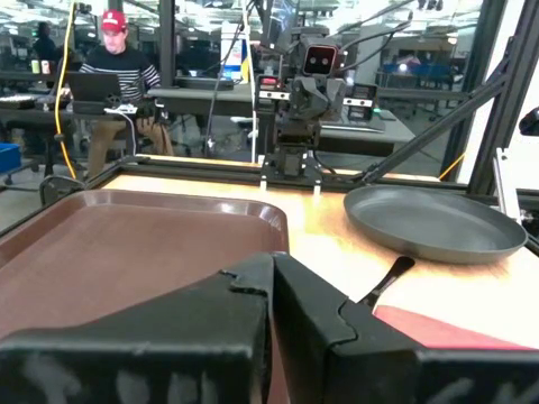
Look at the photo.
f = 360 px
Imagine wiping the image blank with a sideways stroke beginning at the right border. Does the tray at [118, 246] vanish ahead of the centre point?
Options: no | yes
no
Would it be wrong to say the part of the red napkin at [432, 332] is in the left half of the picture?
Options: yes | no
yes
